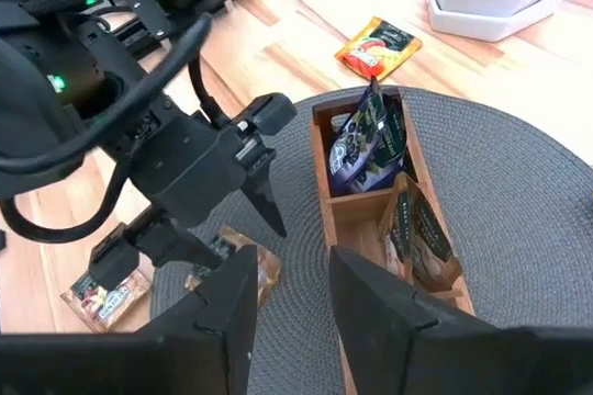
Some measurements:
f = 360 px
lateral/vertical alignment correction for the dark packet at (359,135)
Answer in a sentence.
Slide 2.4 in to the right and 0.3 in up.
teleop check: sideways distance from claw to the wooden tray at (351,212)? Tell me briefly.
Just about 2.2 in to the right.
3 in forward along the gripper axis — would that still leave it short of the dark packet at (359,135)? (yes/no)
yes
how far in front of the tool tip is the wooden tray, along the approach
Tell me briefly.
Roughly 6.1 in ahead of the tips.
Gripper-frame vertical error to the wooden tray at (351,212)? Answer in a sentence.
In the gripper's own frame, the vertical correction needed to align with the wooden tray at (351,212) is 1.9 in down.
